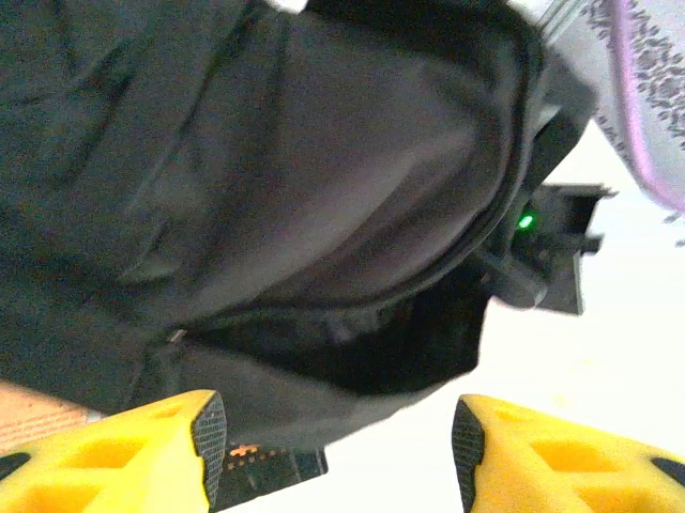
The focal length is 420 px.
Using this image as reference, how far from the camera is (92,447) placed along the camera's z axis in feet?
0.23

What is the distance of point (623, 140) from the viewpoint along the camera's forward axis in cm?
72.1

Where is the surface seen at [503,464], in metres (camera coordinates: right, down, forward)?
(0.027, 0.033, 0.068)

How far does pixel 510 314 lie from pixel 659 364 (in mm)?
211

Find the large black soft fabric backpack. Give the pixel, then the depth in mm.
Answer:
[267,160], 175 mm

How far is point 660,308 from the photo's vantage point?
547 millimetres

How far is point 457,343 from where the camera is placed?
0.29 m

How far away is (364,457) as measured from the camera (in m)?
0.36

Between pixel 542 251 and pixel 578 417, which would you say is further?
pixel 578 417

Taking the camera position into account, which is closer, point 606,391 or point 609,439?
point 609,439

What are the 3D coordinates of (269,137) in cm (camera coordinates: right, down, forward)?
(-2.7, -5.1, 17.5)

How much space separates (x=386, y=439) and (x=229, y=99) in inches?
12.46

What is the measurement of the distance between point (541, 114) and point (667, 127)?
0.65m

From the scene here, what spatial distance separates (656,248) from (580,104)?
52.4 cm

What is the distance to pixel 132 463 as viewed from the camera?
0.06 metres

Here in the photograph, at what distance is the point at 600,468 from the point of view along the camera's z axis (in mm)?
66

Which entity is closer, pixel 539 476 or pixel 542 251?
pixel 539 476

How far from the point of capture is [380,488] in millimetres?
357
